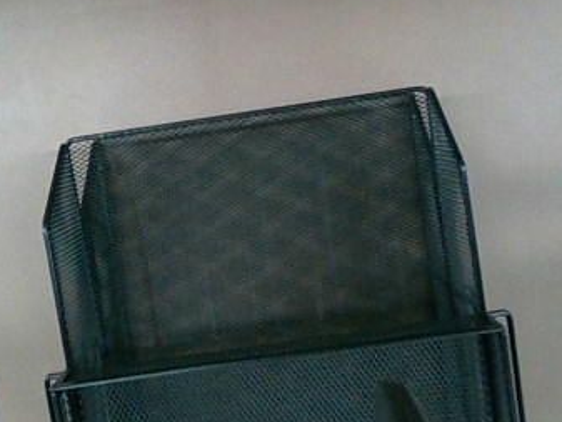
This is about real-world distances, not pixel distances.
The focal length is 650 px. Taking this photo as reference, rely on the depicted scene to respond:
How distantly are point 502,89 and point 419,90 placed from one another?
0.326ft

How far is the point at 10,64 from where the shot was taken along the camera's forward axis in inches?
18.74

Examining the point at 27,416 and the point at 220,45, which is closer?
the point at 220,45

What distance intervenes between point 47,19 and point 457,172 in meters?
0.32

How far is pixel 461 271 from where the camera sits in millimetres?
405

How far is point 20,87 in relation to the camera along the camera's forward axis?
0.48 metres

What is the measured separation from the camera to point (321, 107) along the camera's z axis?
48.3 cm

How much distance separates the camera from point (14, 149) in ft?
1.59

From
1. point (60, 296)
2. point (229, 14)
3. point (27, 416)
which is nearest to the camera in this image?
point (60, 296)

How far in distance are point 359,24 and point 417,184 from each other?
0.419ft

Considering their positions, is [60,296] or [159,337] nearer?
[60,296]

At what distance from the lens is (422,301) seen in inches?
19.82

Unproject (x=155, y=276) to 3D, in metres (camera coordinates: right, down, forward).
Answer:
(-0.097, 0.049, 0.495)

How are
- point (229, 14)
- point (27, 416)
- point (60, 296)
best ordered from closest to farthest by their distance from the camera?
point (60, 296)
point (229, 14)
point (27, 416)

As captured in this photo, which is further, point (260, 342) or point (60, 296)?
point (260, 342)

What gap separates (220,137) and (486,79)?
203mm

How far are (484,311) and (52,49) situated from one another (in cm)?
35.4

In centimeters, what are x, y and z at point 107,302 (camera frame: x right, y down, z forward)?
(-12.6, 6.6, 46.4)

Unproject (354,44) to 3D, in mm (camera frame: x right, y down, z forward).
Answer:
(54, -125, 481)

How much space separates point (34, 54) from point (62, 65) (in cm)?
2.4

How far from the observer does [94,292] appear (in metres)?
0.43

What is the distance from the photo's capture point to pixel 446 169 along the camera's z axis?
0.40m

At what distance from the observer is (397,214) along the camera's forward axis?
1.624 ft
